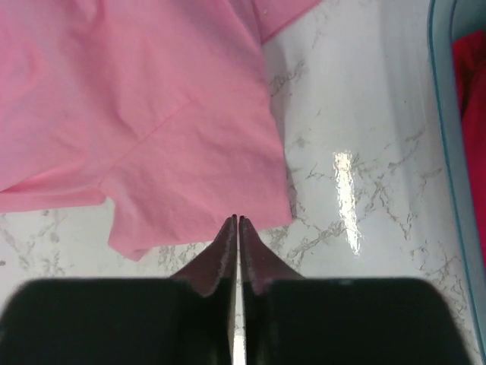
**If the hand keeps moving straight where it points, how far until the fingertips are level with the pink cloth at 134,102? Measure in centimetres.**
approx. 14.7 centimetres

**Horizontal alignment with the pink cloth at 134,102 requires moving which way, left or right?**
left

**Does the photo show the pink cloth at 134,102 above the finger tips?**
yes

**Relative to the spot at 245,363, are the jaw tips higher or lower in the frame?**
higher

